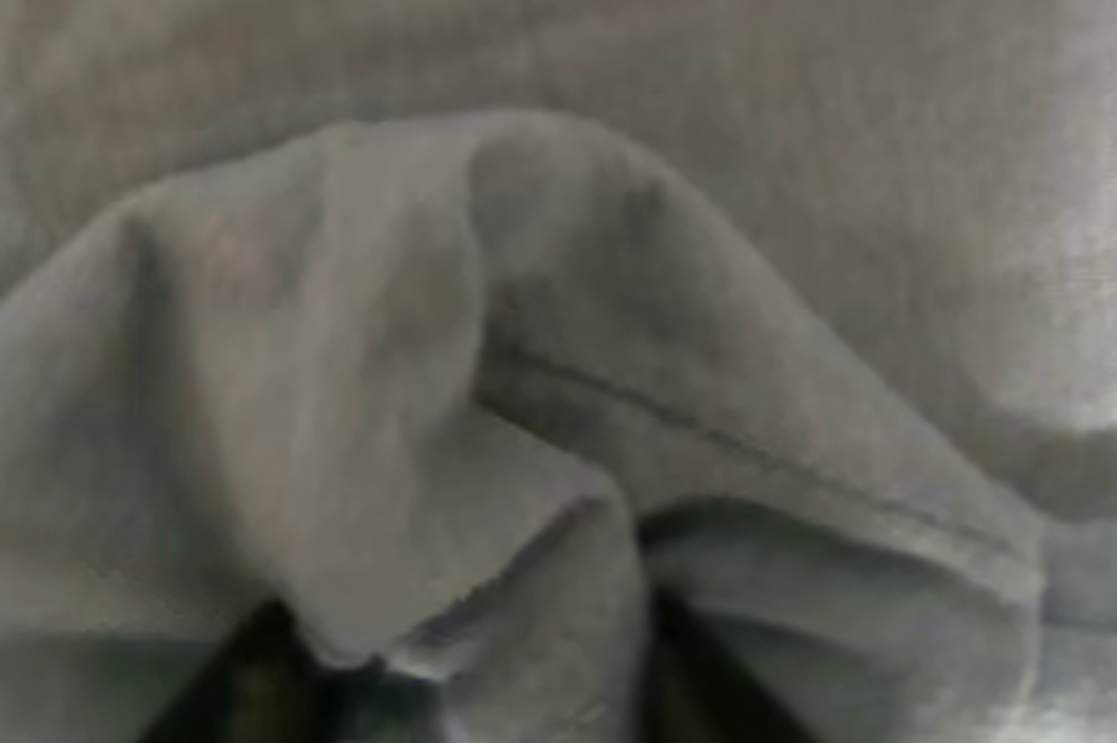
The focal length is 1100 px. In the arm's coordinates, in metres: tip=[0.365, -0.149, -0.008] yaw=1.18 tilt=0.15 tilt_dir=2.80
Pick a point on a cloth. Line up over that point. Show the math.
Cloth: pixel (412, 384)
Going straight down, the gripper lands at: (459, 657)
Offset right in the image ≈ -0.003 m
Offset up in the image ≈ 0.029 m
Image right, in the arm's axes = (cos(yaw), sin(yaw)) = (cos(1.18), sin(1.18)) = (0.381, 0.925)
Image up, in the arm's axes = (-sin(yaw), cos(yaw)) = (-0.925, 0.381)
Move = offset right × image right + offset up × image up = -0.003 × (0.381, 0.925) + 0.029 × (-0.925, 0.381) = (-0.028, 0.008) m
Goal = tip + move = (0.365, -0.149) + (-0.028, 0.008) = (0.337, -0.141) m
Length of the move = √((-0.028)² + 0.008²) = 0.029 m
Lined up before the move (within 0.02 m)? 0.029 ≥ 0.02, so no
